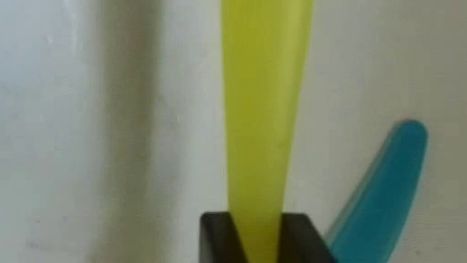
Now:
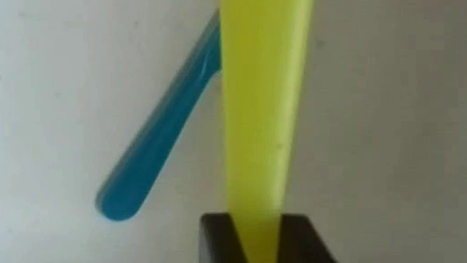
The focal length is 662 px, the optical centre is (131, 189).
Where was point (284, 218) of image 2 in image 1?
on the gripper
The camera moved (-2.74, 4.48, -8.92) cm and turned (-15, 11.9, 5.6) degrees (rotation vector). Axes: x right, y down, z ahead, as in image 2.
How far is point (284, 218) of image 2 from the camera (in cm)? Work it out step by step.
Same point in image 1: it moves with the camera, so can't triangulate
Depth by eye ≈ 16.3 cm
